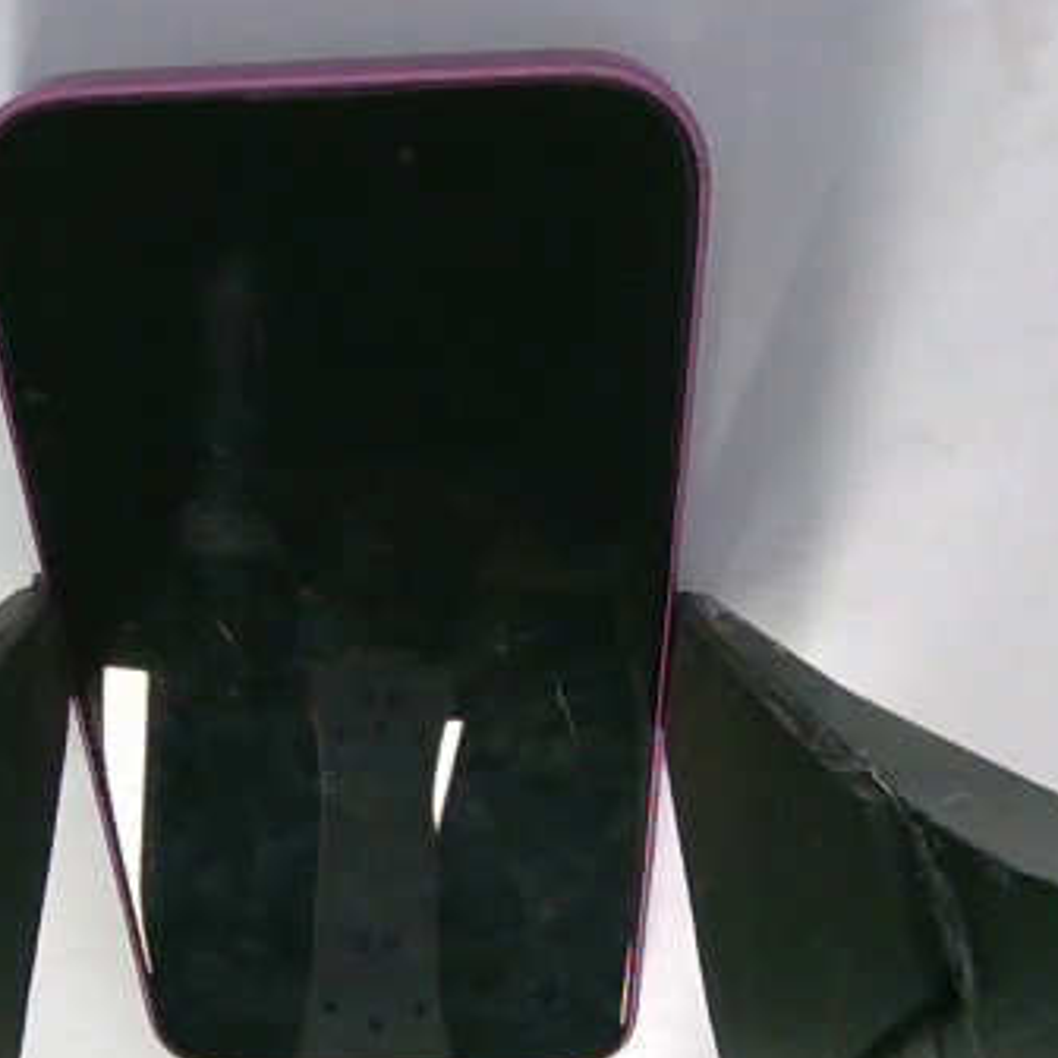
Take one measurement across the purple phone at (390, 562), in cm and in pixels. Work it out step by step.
Actual size ≈ 7.0 cm
Edges: (42, 562), (675, 562)
Apparent size = 675 − 42 = 633 px
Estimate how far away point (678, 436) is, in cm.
12.7
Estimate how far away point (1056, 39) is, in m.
0.11
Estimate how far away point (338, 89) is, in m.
0.11
